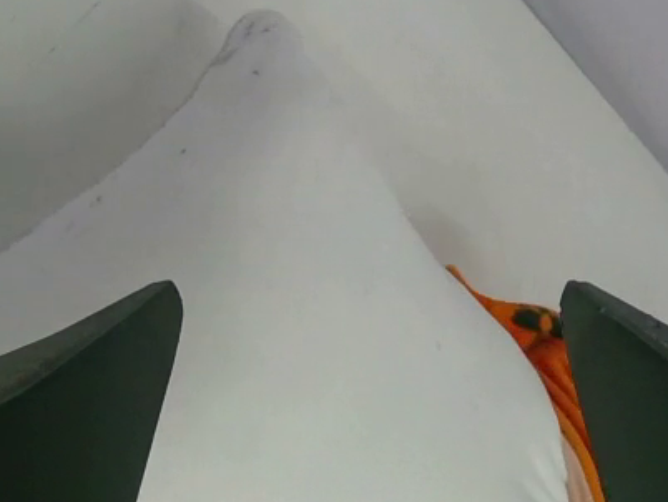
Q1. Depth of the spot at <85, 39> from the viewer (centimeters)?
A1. Close to 39.2 cm.

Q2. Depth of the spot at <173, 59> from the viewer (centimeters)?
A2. Close to 42.5 cm.

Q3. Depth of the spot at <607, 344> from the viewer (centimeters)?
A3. Close to 12.0 cm.

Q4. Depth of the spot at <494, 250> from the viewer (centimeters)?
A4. Close to 61.0 cm.

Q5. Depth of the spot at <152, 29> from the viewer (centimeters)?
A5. Close to 41.5 cm.

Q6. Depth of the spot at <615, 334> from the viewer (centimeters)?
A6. Close to 11.5 cm.

